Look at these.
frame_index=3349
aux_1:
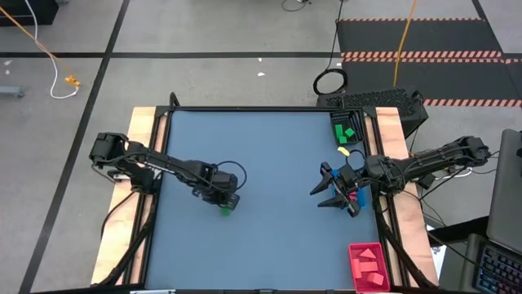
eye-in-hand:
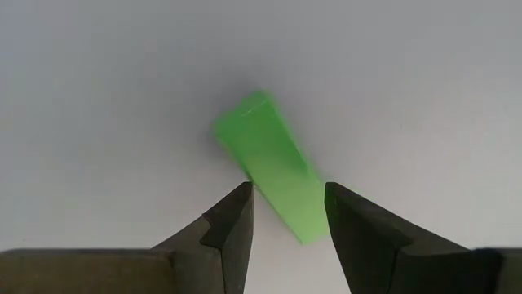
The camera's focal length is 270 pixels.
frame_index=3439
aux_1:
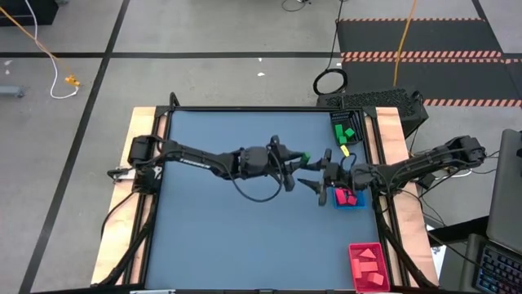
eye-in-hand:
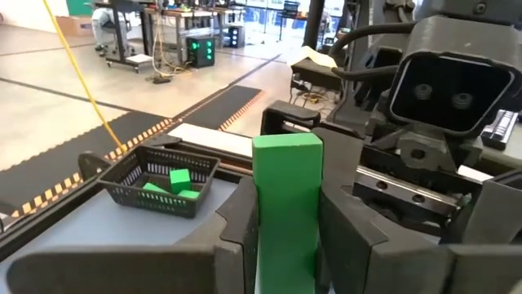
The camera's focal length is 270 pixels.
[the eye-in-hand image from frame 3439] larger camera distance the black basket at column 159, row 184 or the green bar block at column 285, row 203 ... black basket
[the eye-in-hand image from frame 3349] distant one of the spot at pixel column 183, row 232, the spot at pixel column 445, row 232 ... spot at pixel column 445, row 232
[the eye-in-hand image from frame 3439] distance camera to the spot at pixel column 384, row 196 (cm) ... 14.2
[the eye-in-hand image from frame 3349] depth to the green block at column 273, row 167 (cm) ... 10.7
